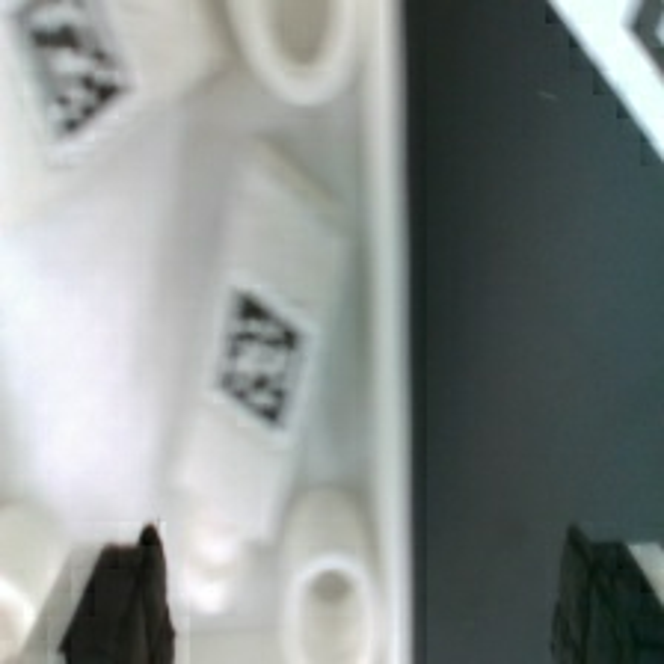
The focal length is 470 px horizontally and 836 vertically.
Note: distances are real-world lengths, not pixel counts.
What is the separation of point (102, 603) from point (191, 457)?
0.319ft

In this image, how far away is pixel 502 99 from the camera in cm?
16.4

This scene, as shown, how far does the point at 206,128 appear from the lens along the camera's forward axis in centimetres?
15.7

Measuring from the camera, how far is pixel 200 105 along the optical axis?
155mm

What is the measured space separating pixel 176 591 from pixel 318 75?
0.410ft

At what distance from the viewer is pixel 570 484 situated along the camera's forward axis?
0.625 feet

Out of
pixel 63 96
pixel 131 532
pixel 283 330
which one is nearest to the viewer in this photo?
pixel 63 96

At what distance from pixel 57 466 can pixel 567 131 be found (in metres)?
0.197

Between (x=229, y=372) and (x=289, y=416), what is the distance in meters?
0.022

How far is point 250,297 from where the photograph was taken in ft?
0.514

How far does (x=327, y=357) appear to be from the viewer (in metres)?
0.174

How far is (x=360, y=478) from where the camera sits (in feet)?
0.604

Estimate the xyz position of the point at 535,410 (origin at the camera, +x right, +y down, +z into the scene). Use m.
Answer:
(0.078, 0.019, 0.184)

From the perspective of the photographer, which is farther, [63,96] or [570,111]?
[570,111]

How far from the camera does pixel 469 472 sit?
187 mm

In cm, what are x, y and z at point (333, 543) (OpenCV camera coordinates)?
(-0.1, 4.5, 17.3)

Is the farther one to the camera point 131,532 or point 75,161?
point 131,532

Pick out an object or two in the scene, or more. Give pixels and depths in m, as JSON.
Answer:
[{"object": "corner socket", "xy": [297, 45], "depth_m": 0.147}]
